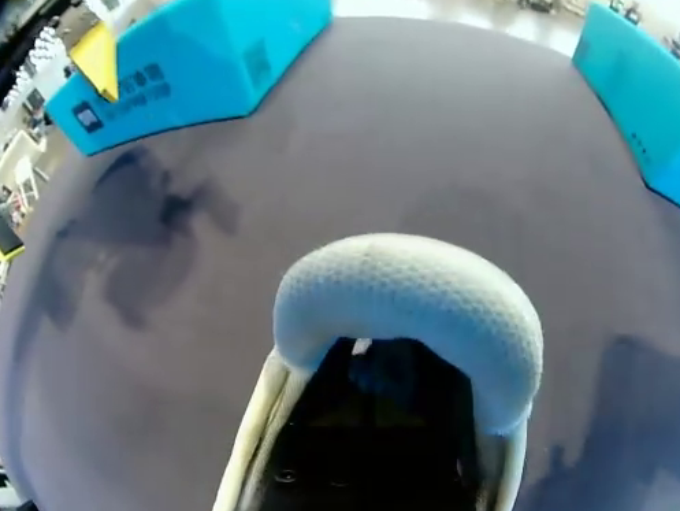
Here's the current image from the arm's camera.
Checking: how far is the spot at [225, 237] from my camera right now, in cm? 18.6 centimetres
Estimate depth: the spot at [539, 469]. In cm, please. 9.5 centimetres
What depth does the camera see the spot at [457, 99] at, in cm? 22.4 centimetres
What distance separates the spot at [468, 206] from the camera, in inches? 6.7 inches
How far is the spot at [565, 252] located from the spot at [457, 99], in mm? 168 millimetres
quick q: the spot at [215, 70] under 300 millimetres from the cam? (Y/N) Y
